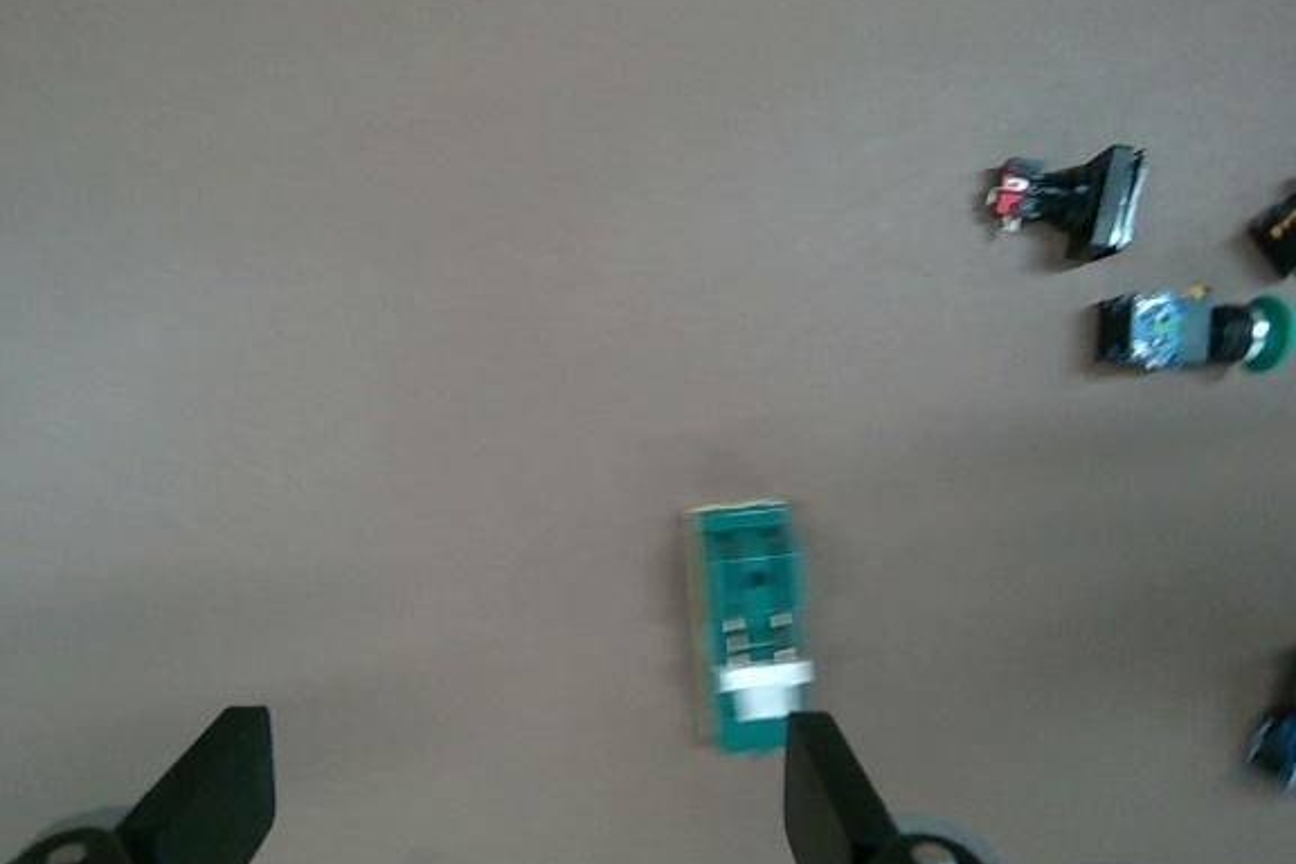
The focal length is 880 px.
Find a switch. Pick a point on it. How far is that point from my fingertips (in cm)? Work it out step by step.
Where the fingertips would meet: pixel (528, 760), depth ≈ 16.4 cm
Switch: pixel (750, 619), depth ≈ 40.3 cm
Forward = object depth − fingertip depth = 40.3 − 16.4 = 23.9 cm
Right of the fingertips ≈ 8.8 cm
Down from the fingertips ≈ 2.5 cm
Total distance = √(forward² + right² + down²) = √(23.9² + 8.8² + 2.5²) = 25.6 cm
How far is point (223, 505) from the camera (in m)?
0.437
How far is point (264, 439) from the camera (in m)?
0.437
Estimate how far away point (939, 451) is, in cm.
45.0
